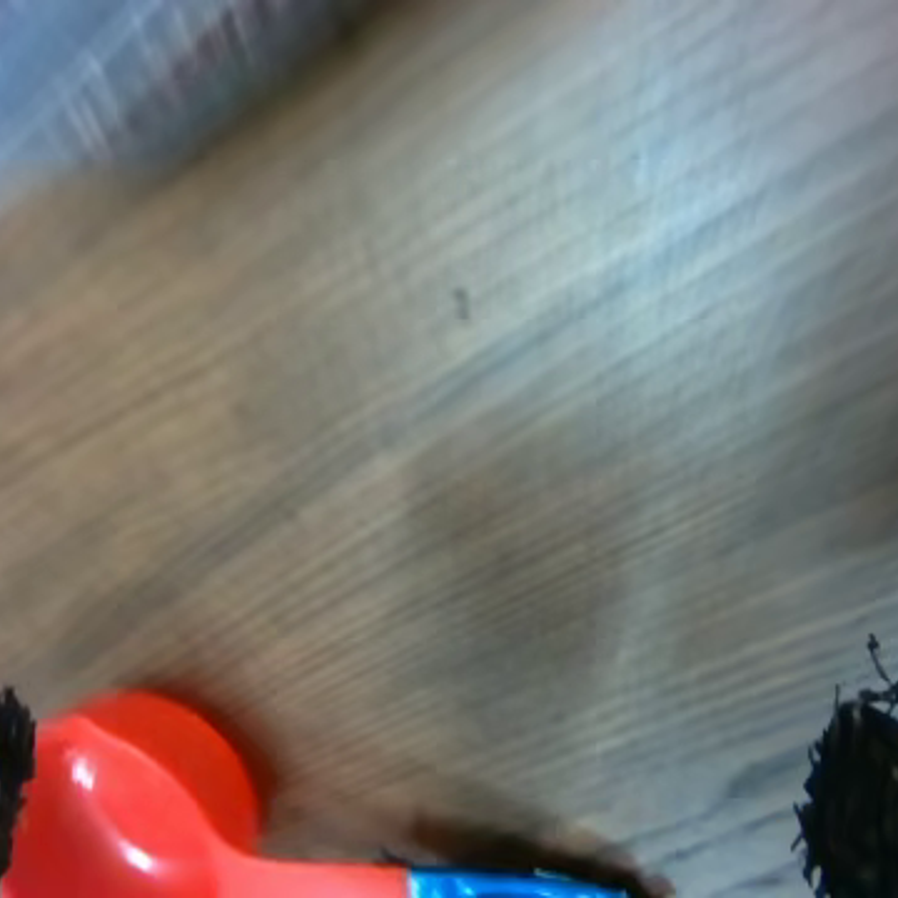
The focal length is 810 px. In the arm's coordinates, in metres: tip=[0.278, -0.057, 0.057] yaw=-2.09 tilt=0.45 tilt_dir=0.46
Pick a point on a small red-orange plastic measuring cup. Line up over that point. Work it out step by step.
Small red-orange plastic measuring cup: pixel (140, 819)
Spot straight below the gripper: (563, 564)
Error right in the image ≈ -0.095 m
Error up in the image ≈ -0.072 m
Image right, in the arm's axes = (cos(yaw), sin(yaw)) = (cos(-2.09), sin(-2.09)) = (-0.496, -0.868)
Image up, in the arm's axes = (-sin(yaw), cos(yaw)) = (0.868, -0.496)
Move = error right * image right + error up * image up = -0.095 * (-0.496, -0.868) + (-0.072) * (0.868, -0.496) = (-0.015, 0.118) m
Target = tip + move = (0.278, -0.057) + (-0.015, 0.118) = (0.263, 0.061) m
Distance to move = sqrt((-0.015)^2 + 0.118^2) = 0.119 m
Already lined up (within 0.02 m)? 0.119 >= 0.02, so no
